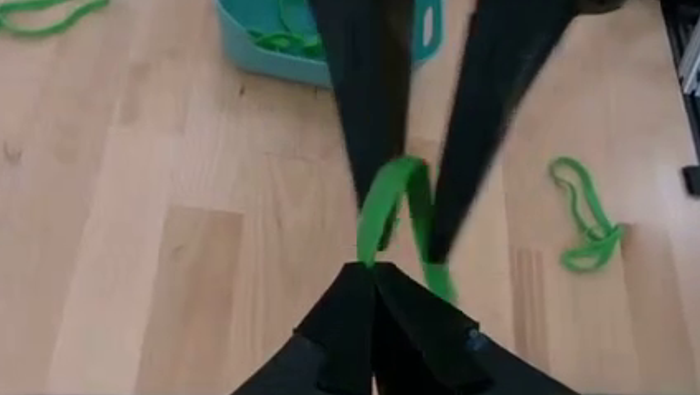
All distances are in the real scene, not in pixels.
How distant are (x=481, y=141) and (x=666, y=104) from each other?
45.7 cm

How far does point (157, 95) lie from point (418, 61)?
17.9 cm

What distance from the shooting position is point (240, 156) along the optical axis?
0.36 m

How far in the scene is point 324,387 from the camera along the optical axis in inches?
2.37

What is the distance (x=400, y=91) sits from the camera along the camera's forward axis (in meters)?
0.13

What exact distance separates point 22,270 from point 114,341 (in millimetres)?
68

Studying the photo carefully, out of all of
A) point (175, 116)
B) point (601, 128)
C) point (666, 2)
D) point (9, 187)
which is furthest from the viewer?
point (666, 2)

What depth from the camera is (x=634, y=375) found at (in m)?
0.37

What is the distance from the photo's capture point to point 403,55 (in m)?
0.13

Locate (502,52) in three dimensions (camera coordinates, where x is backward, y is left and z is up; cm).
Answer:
(-10.3, -2.9, 2.7)

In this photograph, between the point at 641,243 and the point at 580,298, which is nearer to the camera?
the point at 580,298

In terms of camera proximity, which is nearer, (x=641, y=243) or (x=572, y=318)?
(x=572, y=318)

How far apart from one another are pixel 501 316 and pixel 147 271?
0.755ft

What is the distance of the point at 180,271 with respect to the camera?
31.9cm

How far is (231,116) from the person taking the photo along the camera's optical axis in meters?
0.37

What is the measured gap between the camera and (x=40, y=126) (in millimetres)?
330

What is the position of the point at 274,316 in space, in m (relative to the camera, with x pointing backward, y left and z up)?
(-0.323, 0.046, -0.072)
